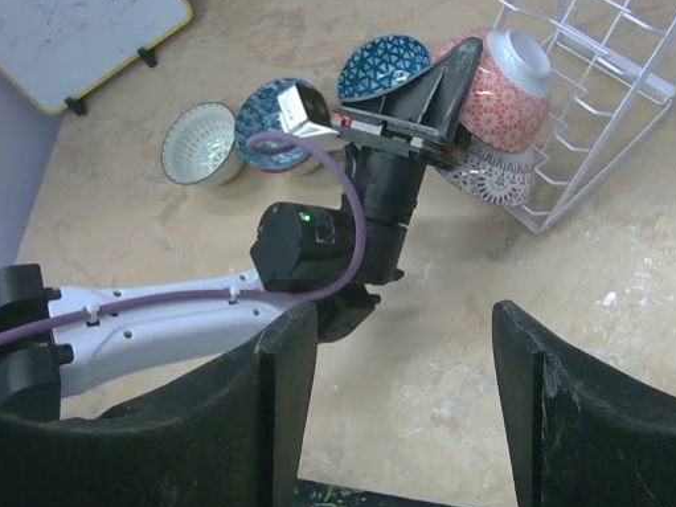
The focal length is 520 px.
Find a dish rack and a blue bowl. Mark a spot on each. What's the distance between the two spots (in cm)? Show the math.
Dish rack: pixel (626, 65), depth ≈ 55.0 cm
Blue bowl: pixel (393, 58), depth ≈ 62.8 cm
Gap across the image ≈ 25.3 cm
Depth gap = 62.8 - 55.0 = 7.8 cm
Straight-line distance = √(gap across the image² + depth gap²) = √(25.3² + 7.8²) = 26.5 cm
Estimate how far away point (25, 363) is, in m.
0.304
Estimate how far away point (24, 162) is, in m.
0.834
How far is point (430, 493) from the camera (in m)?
0.497
